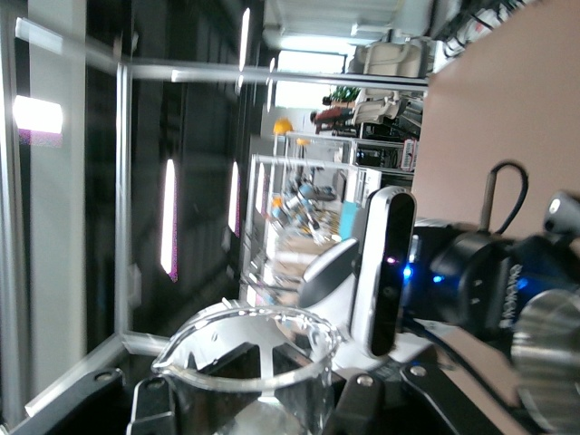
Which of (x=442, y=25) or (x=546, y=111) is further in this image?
(x=442, y=25)

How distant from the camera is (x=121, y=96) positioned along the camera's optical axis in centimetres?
133.3

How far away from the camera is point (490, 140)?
2.353 ft

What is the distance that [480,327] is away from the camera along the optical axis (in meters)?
0.208

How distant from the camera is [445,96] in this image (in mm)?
1038

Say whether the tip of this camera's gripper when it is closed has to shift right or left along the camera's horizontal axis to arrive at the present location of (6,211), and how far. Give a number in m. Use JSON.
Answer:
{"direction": "left", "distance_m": 0.706}

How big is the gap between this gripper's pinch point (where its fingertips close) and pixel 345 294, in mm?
169

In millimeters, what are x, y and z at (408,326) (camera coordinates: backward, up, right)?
(-229, -71, 76)

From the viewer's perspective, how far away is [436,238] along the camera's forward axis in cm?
23.0

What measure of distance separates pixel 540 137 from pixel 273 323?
1.967 feet

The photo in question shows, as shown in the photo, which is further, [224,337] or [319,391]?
[224,337]

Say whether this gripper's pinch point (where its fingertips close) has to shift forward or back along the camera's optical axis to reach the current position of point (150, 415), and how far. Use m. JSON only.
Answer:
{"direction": "back", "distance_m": 0.078}

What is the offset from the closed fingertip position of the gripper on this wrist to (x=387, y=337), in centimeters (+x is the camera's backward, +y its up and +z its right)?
(-5.1, -1.3, 6.9)

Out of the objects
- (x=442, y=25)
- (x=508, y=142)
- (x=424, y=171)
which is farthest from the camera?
(x=424, y=171)

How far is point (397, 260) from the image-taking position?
20.8cm

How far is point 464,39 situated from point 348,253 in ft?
2.895

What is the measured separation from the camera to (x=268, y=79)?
1303mm

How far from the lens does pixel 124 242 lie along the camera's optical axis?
4.750 feet

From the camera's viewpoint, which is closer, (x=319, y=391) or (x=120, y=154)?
(x=319, y=391)

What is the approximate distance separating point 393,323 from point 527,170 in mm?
508

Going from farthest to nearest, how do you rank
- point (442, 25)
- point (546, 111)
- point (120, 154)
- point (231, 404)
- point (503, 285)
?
point (120, 154) → point (442, 25) → point (546, 111) → point (503, 285) → point (231, 404)

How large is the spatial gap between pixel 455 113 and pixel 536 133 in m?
0.405

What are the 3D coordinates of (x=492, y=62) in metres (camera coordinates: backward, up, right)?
(-0.748, 0.338, 0.432)

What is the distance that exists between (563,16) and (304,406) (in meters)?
0.700

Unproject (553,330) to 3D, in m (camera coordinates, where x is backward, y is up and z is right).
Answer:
(-0.187, -0.060, 0.141)

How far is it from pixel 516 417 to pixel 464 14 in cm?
96.8

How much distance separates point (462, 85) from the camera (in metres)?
0.906
